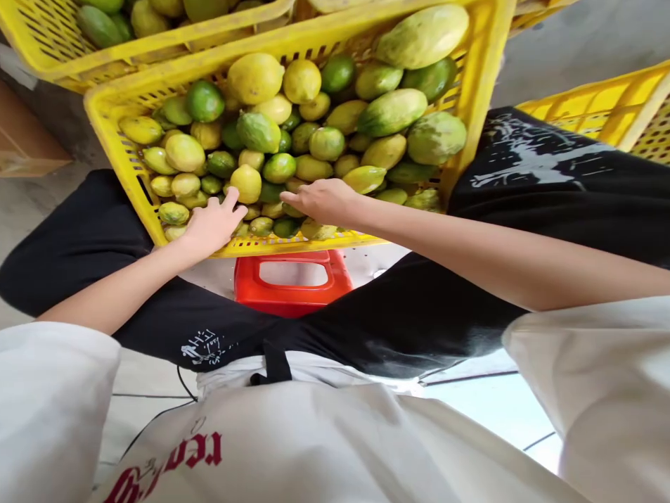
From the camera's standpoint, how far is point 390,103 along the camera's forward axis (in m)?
0.302

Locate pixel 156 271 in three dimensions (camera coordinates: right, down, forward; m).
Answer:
(-0.193, 0.031, 0.193)

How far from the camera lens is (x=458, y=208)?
1.126 ft

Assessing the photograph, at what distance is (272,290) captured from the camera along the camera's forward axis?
45.3cm

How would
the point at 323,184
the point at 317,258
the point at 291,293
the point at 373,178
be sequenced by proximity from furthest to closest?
the point at 317,258, the point at 291,293, the point at 373,178, the point at 323,184

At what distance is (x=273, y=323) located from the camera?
14.08 inches

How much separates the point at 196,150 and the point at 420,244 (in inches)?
13.27

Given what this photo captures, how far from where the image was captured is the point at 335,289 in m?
0.502

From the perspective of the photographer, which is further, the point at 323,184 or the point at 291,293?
the point at 291,293

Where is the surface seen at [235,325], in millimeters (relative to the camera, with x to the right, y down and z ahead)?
(-146, 155, 311)

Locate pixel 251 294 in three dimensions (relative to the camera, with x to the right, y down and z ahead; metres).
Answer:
(-0.164, 0.119, 0.428)

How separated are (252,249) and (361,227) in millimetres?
207

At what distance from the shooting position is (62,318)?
13.5 centimetres

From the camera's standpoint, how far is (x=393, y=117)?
31.2cm

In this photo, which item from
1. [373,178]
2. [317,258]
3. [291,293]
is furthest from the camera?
[317,258]

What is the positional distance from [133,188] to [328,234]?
13.45 inches

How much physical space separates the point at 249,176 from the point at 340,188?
5.59 inches

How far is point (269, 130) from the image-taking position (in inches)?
11.00

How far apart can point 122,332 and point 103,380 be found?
0.451 feet

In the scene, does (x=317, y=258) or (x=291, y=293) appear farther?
(x=317, y=258)

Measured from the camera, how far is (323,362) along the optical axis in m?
0.300

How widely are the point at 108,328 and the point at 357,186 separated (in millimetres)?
396
